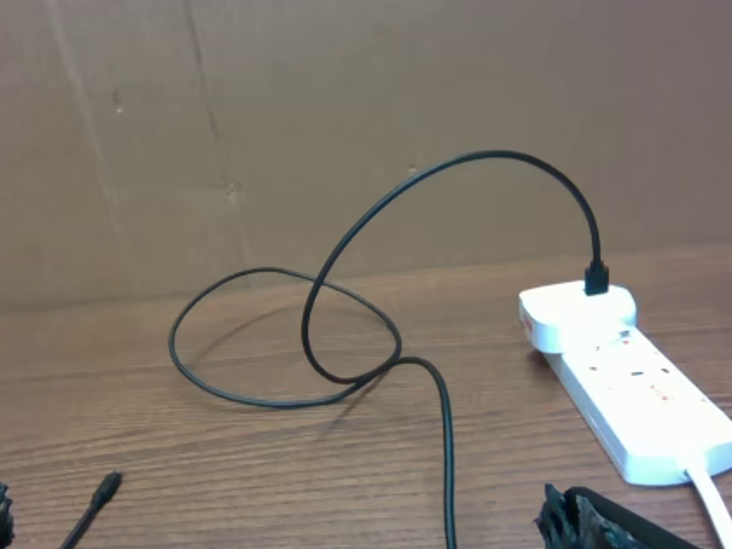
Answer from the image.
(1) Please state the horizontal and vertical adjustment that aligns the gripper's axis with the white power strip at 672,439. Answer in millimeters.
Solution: 209 to the right, 119 down
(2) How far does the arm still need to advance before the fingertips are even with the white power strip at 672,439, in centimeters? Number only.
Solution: 17.5
